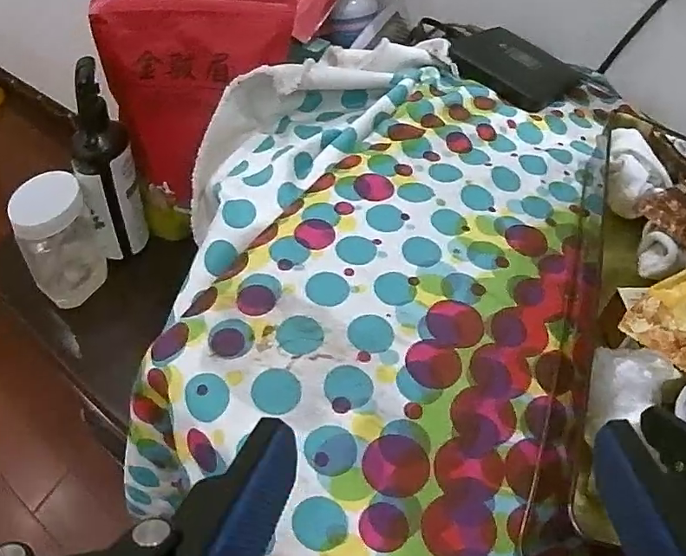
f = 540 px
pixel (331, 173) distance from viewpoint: 37 centimetres.
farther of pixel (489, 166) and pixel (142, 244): Pixel (142, 244).
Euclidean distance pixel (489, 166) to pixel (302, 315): 19 centimetres.
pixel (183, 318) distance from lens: 29 centimetres.
